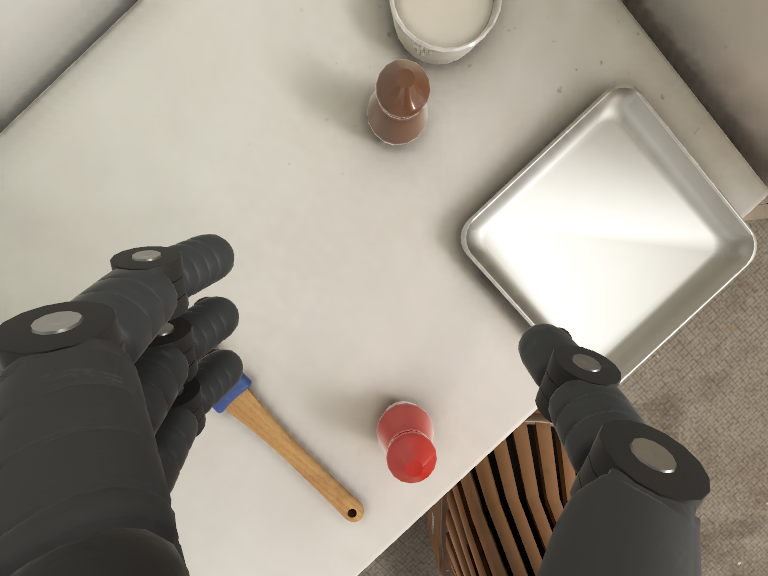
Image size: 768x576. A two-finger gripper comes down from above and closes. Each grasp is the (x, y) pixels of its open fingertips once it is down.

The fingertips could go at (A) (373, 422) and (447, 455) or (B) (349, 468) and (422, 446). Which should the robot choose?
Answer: A

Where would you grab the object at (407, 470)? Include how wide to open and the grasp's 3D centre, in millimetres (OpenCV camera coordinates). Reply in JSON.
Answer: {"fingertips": [[370, 449], [444, 430]], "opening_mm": 57, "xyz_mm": [18, 115, 278]}

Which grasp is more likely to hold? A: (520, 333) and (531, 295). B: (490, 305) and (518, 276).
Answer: B

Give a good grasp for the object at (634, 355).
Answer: [[511, 328], [540, 301]]

